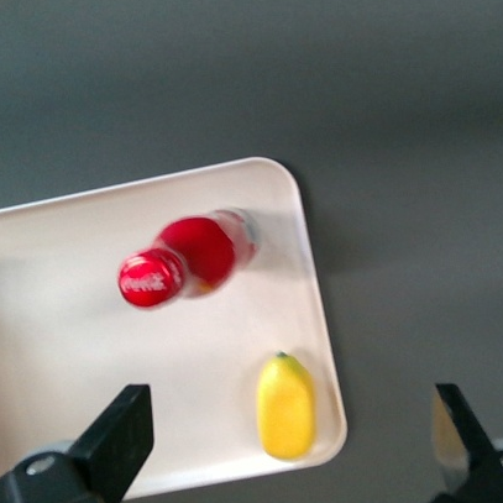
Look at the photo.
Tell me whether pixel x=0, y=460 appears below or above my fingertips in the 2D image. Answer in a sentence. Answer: Pixel x=0, y=460 appears below the fingertips in the 2D image.
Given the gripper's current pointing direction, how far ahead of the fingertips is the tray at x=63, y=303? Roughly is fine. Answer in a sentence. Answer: Counting only the direction the gripper points, the tray at x=63, y=303 is ahead of the jaw tips by 24 cm.
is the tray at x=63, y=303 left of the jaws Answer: Yes.
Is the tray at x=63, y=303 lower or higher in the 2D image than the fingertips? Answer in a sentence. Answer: In the 2D image, the tray at x=63, y=303 appears higher than the fingertips.
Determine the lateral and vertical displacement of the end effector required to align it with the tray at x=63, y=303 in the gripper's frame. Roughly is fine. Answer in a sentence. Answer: The in-plane displacement from the gripper axis to the tray at x=63, y=303 amounts to 21 cm left and 4 cm down.
